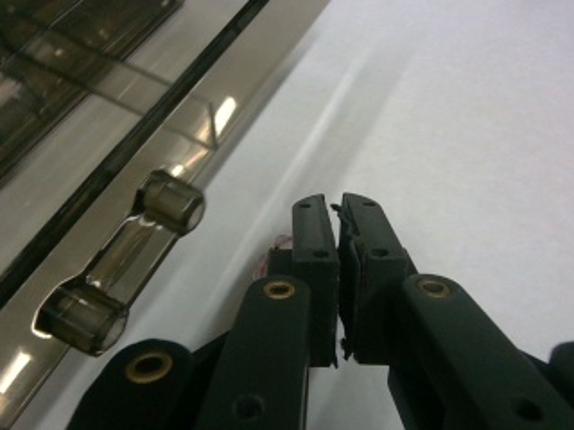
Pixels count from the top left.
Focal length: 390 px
What's the camera's distance to point 363,251 (mm)? -> I'd estimate 78 millimetres.
Quick one: how much further out is point 92,153 than point 13,402 (mm)? -> It's 40 millimetres deeper.
Give me the depth of point 395,174. (Unit: mm) -> Around 135 millimetres.
Can you tell how far point 226,215 is from the camera (mm)? -> Close to 127 millimetres.
